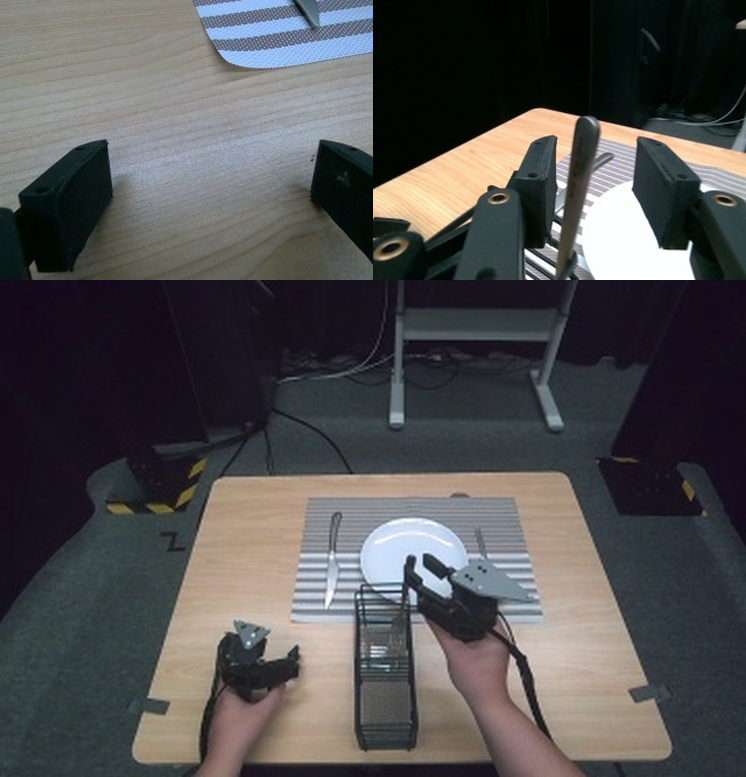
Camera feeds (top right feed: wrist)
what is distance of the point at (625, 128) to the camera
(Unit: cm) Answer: 53.2
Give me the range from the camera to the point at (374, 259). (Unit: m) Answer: 0.052
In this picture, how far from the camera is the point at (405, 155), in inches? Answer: 45.2
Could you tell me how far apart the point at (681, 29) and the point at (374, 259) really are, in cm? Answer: 212.1
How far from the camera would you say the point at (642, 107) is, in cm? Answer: 170.6
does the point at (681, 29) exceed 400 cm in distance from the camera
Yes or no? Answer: no
